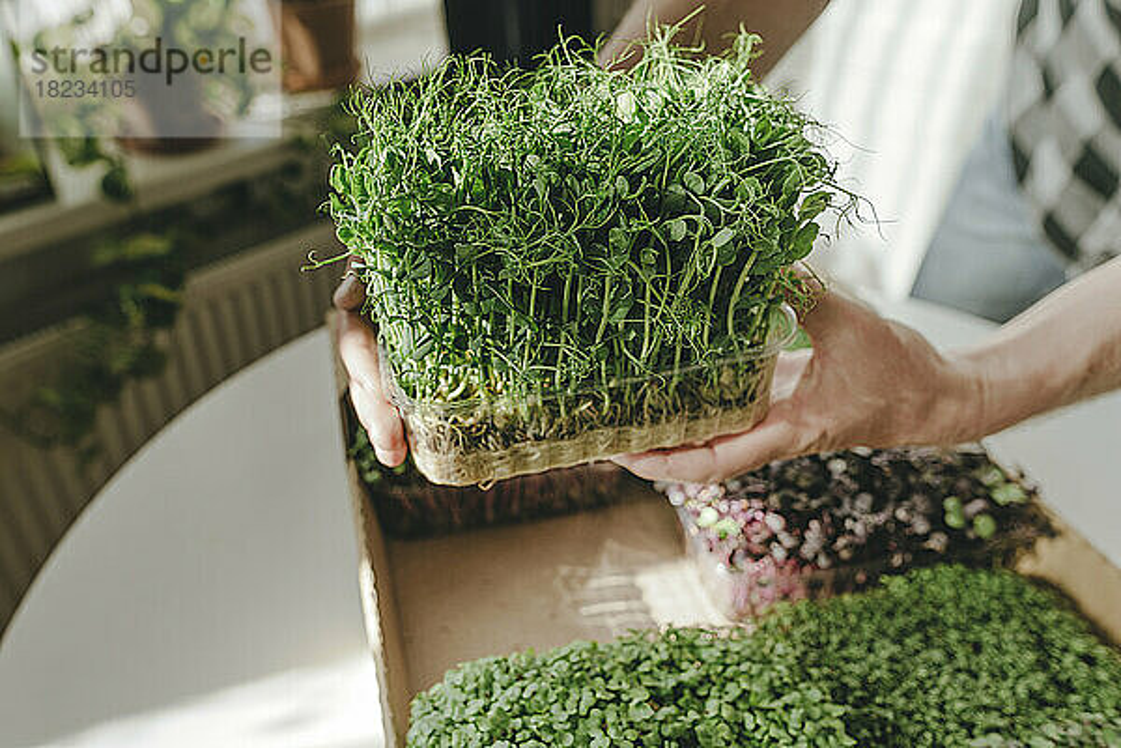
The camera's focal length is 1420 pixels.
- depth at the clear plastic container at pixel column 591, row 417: 22.3 in.
